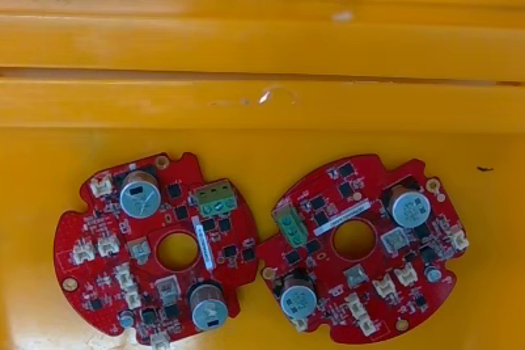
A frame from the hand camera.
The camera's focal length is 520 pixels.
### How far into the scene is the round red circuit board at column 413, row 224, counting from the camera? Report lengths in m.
0.216 m.

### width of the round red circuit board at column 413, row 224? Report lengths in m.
0.090 m.

